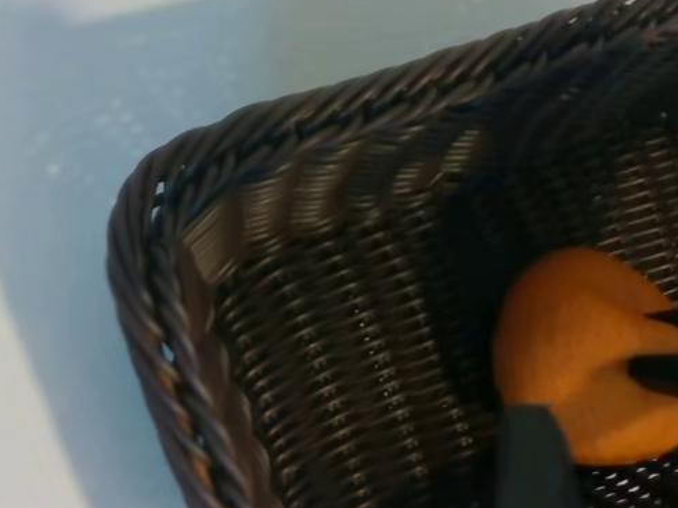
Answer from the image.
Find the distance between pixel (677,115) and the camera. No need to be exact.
40 centimeters from the camera.
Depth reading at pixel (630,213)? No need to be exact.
The depth is 40 centimeters.
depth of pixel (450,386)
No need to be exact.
The depth is 36 centimeters.
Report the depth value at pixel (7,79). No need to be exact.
Somewhere near 31 centimeters.
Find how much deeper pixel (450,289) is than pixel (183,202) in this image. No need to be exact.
Depth difference is 15 centimeters.
